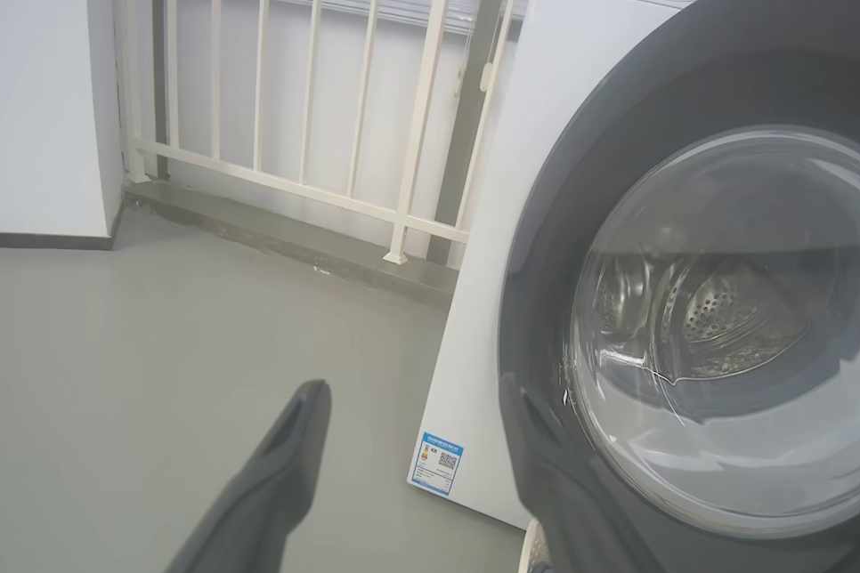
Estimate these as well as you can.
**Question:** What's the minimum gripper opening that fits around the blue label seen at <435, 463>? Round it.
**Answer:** 6 cm

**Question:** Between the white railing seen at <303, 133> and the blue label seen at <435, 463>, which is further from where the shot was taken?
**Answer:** the white railing

